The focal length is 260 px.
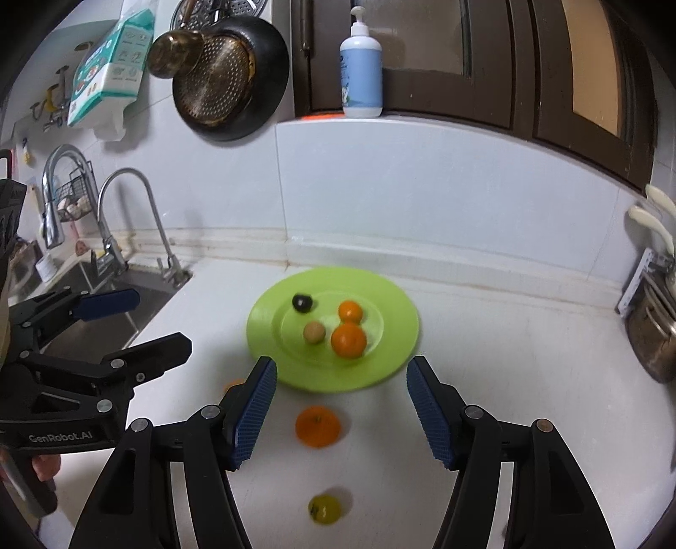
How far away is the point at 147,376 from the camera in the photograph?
0.096 m

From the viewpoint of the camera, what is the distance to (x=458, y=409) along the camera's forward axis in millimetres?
75

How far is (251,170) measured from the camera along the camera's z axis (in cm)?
38.1

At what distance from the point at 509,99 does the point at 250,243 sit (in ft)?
1.714

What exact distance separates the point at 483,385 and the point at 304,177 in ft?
1.243

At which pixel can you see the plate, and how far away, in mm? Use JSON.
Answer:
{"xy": [392, 359], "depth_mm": 275}

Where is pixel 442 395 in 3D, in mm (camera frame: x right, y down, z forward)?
(36, 38, 82)

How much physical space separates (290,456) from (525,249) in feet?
1.435

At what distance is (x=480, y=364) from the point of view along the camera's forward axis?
0.278 meters

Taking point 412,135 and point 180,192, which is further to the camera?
point 180,192

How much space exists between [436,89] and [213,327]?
493 millimetres

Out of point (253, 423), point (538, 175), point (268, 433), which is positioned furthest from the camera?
point (538, 175)

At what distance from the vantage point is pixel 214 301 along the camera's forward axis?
0.386 m

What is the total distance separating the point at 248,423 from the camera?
0.246 ft

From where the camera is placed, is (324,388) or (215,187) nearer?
(324,388)

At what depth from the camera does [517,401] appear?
0.752ft

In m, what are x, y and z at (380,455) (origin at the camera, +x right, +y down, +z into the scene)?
(0.036, 0.153, 0.204)

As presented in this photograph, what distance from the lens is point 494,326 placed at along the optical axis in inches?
12.83
